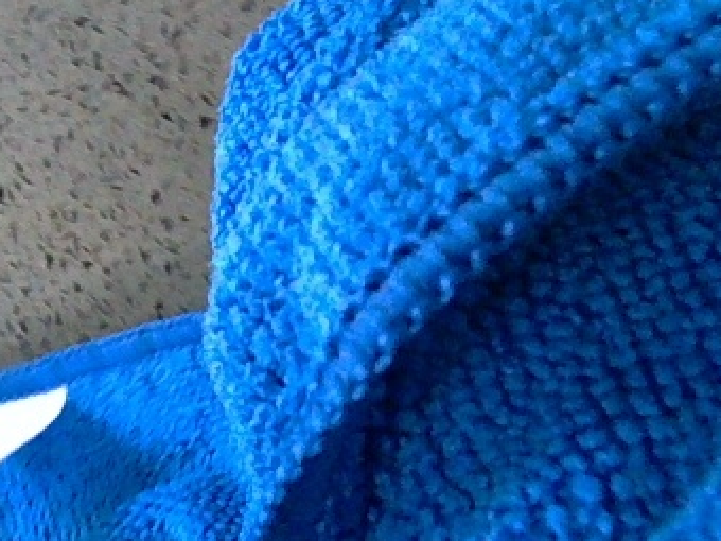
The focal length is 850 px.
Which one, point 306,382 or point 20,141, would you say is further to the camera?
point 20,141

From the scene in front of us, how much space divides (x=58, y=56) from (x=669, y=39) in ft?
0.420

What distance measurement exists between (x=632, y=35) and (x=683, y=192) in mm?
13

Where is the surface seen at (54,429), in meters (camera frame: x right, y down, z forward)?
(-0.056, 0.029, 0.154)

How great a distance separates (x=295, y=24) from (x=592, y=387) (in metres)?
0.049

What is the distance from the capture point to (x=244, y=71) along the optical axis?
3.60 inches

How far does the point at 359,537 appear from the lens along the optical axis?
70 mm

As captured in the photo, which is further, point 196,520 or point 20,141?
point 20,141

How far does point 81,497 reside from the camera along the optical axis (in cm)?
14.7

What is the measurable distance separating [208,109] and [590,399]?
0.109 m

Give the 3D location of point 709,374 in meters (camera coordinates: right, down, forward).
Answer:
(0.025, 0.007, 0.061)

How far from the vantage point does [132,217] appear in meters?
0.156

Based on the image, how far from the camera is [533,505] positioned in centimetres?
6.1

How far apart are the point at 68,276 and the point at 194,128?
1.45 inches

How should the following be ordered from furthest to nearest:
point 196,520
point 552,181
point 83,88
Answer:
point 83,88, point 196,520, point 552,181

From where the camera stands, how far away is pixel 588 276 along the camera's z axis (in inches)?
2.50

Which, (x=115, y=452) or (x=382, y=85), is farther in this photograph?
(x=115, y=452)

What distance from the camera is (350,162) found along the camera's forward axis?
62mm

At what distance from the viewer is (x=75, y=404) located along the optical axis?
155 mm

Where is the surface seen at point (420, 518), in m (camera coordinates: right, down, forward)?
(0.004, 0.018, 0.064)

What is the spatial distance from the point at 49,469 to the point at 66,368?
1.9 cm

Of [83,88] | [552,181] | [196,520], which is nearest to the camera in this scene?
[552,181]

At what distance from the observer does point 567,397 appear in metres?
0.062
